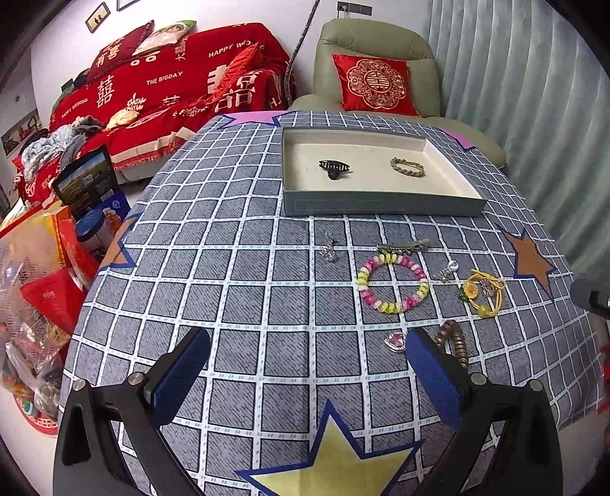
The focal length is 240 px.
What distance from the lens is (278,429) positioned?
0.436ft

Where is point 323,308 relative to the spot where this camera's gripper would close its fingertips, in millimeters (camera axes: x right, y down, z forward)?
(14, 5, 65)

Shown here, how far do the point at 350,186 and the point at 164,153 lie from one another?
1.088m

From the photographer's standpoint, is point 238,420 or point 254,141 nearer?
point 238,420

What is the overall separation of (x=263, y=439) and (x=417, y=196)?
285 mm

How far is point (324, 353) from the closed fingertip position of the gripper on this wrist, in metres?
0.056

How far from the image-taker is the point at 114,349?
153 mm

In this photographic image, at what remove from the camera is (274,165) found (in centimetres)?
34.1

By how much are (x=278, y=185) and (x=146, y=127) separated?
1136 mm

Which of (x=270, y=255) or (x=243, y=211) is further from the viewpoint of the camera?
(x=243, y=211)

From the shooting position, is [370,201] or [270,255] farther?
[370,201]

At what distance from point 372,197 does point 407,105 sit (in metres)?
1.071

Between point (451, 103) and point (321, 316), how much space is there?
1.578 metres

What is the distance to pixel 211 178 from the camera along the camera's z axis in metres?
0.319

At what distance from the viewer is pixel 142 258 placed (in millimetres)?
221

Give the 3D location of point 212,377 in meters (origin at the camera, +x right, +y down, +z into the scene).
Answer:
(-0.072, 0.088, 0.153)

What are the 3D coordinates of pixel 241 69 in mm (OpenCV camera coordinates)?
(-321, -923, 822)

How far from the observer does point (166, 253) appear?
22.7 centimetres

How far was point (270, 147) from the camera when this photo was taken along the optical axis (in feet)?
1.253

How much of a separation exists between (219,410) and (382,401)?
0.120 m

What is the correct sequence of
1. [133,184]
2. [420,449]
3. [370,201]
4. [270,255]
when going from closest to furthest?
[420,449] < [270,255] < [370,201] < [133,184]

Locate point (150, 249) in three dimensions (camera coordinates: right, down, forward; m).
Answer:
(-0.182, -0.014, 0.229)

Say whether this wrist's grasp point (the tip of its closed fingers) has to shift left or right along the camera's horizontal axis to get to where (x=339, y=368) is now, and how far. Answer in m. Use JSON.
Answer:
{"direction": "right", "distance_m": 0.024}

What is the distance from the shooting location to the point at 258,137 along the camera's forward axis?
1.364ft

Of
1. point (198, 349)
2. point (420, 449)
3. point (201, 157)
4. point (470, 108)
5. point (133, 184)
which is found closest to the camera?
point (198, 349)

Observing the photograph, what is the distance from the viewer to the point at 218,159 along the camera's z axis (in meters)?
0.361

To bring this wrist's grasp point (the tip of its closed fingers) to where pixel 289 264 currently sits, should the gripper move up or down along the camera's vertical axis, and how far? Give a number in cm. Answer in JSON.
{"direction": "up", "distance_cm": 3.2}
